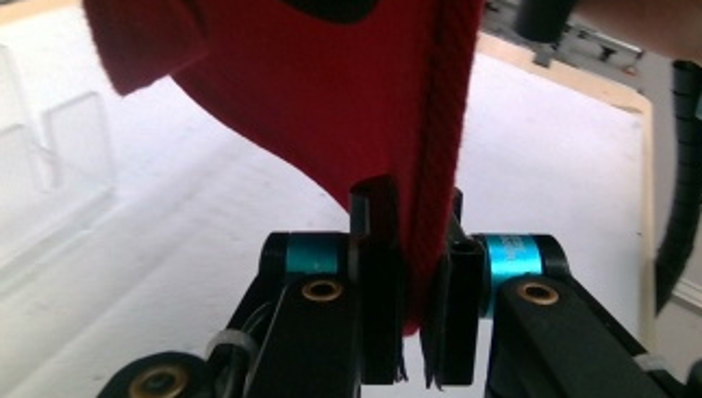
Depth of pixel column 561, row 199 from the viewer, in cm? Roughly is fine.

34

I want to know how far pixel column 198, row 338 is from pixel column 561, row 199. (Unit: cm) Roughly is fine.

27

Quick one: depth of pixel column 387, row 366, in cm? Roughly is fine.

9

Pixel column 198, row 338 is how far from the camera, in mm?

217

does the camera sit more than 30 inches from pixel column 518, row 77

No

